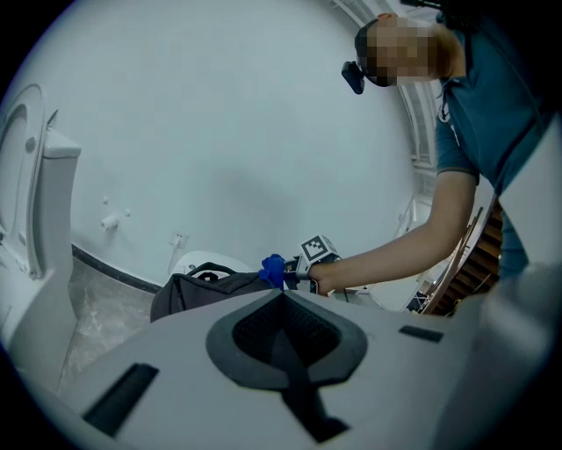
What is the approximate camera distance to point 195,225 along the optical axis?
1.953ft

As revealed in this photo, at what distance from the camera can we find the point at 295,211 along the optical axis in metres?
0.823

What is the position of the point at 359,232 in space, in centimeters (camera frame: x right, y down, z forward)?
(81.6, 7.7, 126.9)

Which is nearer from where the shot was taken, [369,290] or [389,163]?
[389,163]

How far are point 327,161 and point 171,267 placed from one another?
3.723 feet

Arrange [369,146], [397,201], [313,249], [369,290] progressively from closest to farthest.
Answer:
1. [313,249]
2. [369,146]
3. [397,201]
4. [369,290]

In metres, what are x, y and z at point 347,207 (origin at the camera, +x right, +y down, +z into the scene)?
(0.547, -0.143, 1.031)

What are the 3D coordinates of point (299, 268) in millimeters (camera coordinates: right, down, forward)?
(47, 111, 328)

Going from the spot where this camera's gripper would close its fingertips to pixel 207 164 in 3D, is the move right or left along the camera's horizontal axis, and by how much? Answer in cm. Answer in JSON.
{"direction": "left", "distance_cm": 34.2}

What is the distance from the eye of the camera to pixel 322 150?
2.437 ft

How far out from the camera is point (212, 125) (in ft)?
1.540

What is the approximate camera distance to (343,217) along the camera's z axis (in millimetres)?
1054

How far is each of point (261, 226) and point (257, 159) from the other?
0.364 m

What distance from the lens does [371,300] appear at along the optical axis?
2.161 m

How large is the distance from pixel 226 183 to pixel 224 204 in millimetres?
105

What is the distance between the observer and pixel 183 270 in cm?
33.6

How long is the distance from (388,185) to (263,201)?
1458 mm

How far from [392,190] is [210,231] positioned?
74.89 inches

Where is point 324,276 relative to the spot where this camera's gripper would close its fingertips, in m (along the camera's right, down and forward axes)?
(0.094, 0.069, 0.186)

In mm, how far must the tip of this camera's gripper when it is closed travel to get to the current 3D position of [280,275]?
280

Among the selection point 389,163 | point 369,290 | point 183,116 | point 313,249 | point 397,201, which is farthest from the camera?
point 369,290

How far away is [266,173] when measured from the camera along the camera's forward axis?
0.660 m

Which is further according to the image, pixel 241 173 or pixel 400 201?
pixel 400 201

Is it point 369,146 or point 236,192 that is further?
point 369,146

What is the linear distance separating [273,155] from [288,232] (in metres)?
0.474

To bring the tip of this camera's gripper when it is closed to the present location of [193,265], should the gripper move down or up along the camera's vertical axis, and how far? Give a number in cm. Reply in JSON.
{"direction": "down", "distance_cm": 7.7}

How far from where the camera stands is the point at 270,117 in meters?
0.553
